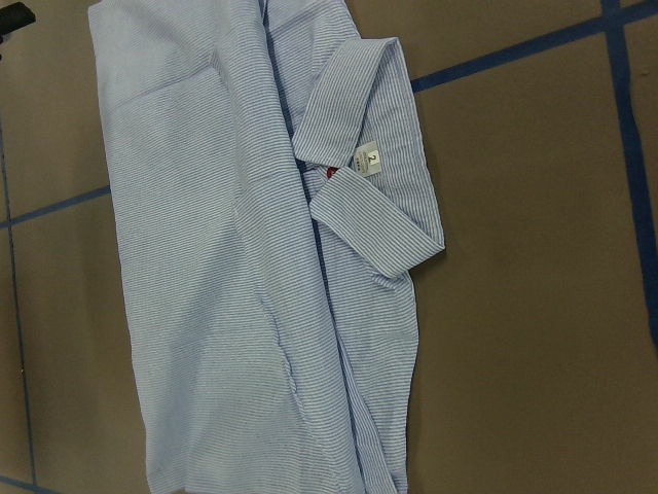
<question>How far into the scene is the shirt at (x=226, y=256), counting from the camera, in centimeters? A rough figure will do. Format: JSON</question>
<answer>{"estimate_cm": 45}</answer>
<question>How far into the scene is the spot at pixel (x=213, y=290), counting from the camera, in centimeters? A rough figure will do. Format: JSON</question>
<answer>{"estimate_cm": 46}</answer>
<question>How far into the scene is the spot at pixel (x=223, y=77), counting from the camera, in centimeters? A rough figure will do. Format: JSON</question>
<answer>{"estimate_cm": 45}</answer>
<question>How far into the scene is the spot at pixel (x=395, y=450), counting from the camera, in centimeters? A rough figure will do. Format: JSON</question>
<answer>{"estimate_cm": 37}</answer>
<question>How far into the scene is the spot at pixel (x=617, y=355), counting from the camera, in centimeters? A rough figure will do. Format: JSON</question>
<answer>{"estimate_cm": 29}</answer>
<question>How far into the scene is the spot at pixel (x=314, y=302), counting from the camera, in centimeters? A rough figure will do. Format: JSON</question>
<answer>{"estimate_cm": 38}</answer>
